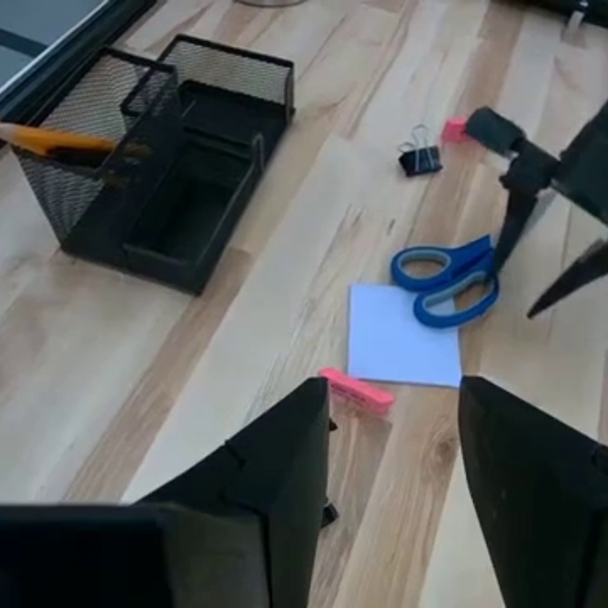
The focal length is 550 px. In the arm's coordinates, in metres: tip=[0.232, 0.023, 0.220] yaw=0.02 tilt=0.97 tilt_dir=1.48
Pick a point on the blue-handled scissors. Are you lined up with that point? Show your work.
Blue-handled scissors: pixel (448, 282)
Spot straight below the gripper: (301, 585)
Gap right in the picture ≈ 0.096 m
Gap up in the picture ≈ 0.197 m
Picture right, in the arm's axes = (cos(yaw), sin(yaw)) = (cos(0.02), sin(0.02)) = (1.000, 0.020)
Picture up, in the arm's axes = (-sin(yaw), cos(yaw)) = (-0.020, 1.000)
Move = gap right * picture right + gap up * picture up = 0.096 * (1.000, 0.020) + 0.197 * (-0.020, 1.000) = (0.092, 0.199) m
Goal = tip + move = (0.232, 0.023) + (0.092, 0.199) = (0.324, 0.222) m
Distance to move = sqrt(0.092^2 + 0.199^2) = 0.219 m
Lined up (within 0.02 m)? 0.219 >= 0.02, so no
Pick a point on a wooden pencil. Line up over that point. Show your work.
Wooden pencil: pixel (41, 134)
Spot straight below the gripper: (301, 585)
Gap right in the picture ≈ -0.167 m
Gap up in the picture ≈ 0.212 m
Picture right, in the arm's axes = (cos(yaw), sin(yaw)) = (cos(0.02), sin(0.02)) = (1.000, 0.020)
Picture up, in the arm's axes = (-sin(yaw), cos(yaw)) = (-0.020, 1.000)
Move = gap right * picture right + gap up * picture up = -0.167 * (1.000, 0.020) + 0.212 * (-0.020, 1.000) = (-0.171, 0.209) m
Goal = tip + move = (0.232, 0.023) + (-0.171, 0.209) = (0.061, 0.232) m
Distance to move = sqrt((-0.171)^2 + 0.209^2) = 0.270 m
Lined up before moving (within 0.02 m)? 0.270 >= 0.02, so no
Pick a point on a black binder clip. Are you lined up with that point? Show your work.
Black binder clip: pixel (421, 161)
Spot straight below the gripper: (301, 585)
Gap right in the picture ≈ 0.084 m
Gap up in the picture ≈ 0.323 m
Picture right, in the arm's axes = (cos(yaw), sin(yaw)) = (cos(0.02), sin(0.02)) = (1.000, 0.020)
Picture up, in the arm's axes = (-sin(yaw), cos(yaw)) = (-0.020, 1.000)
Move = gap right * picture right + gap up * picture up = 0.084 * (1.000, 0.020) + 0.323 * (-0.020, 1.000) = (0.078, 0.325) m
Goal = tip + move = (0.232, 0.023) + (0.078, 0.325) = (0.310, 0.348) m
Distance to move = sqrt(0.078^2 + 0.325^2) = 0.334 m
Lined up (within 0.02 m)? 0.334 >= 0.02, so no
